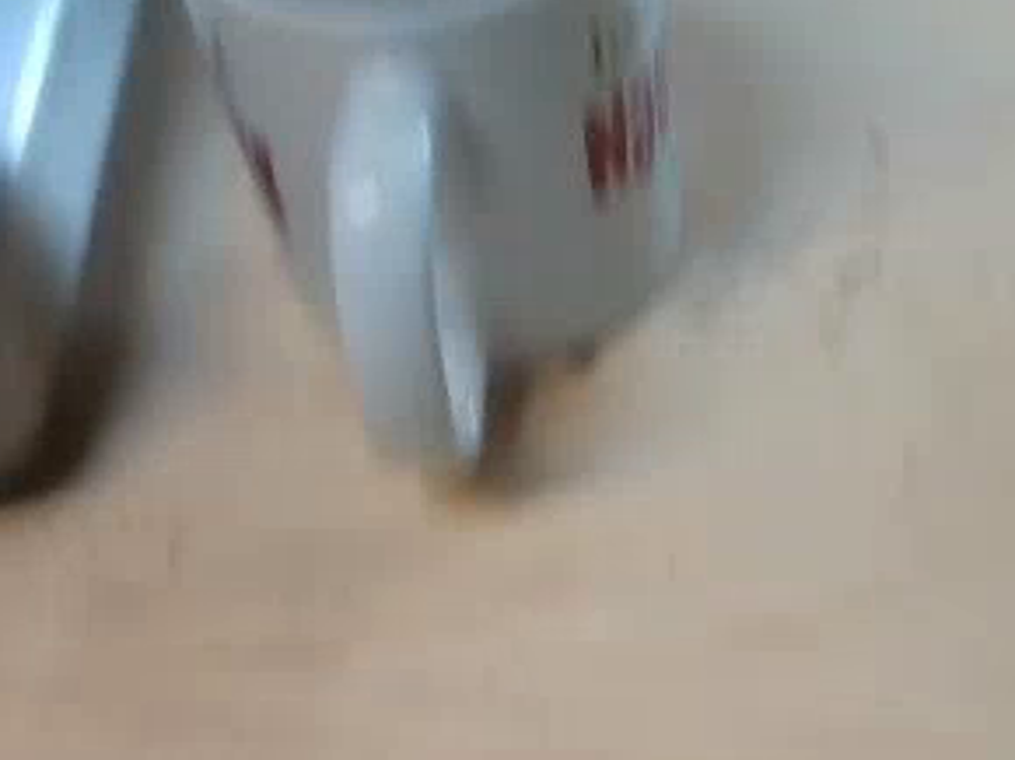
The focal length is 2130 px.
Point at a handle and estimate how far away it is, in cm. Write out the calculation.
Location: (400, 253)
Endpoints: (382, 60), (421, 461)
Size in pixels = √((421 − 382)² + (461 − 60)²) = 403 px
True size ≈ 6.7 cm
Distance from the camera = focal length × true size / size in pixels = 2130 × 6.7 / 403 = 35.4 cm
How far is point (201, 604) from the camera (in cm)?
38.8
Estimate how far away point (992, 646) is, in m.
0.38
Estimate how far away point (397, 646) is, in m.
0.38
